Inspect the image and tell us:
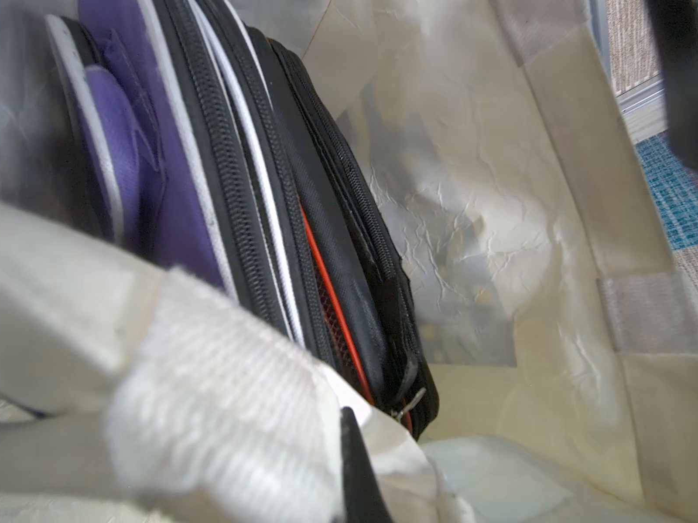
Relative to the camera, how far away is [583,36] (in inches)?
5.46

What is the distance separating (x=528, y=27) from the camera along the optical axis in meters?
0.149

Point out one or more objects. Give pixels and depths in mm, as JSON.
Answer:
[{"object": "webbing handle", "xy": [221, 362], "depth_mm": 57}]

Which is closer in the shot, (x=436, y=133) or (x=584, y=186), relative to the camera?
(x=584, y=186)

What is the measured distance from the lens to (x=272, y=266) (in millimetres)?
109

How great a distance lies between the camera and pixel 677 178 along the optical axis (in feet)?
1.820

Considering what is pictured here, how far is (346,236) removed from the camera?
15.9cm

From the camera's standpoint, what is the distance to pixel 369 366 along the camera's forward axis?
14.1cm

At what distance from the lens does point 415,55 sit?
20.1 cm

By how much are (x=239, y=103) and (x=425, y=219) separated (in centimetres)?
16.7

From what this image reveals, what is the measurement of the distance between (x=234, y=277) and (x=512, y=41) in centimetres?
17.8

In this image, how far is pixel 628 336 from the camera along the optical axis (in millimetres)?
155

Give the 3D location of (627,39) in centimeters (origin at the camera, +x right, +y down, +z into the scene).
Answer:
(45.7, -34.2, 48.6)

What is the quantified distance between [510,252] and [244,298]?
0.183 meters

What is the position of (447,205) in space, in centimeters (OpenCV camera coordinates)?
(7.6, -4.1, 22.8)

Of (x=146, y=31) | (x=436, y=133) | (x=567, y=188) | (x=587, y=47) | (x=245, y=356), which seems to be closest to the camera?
(x=245, y=356)

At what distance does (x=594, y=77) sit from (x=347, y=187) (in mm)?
129
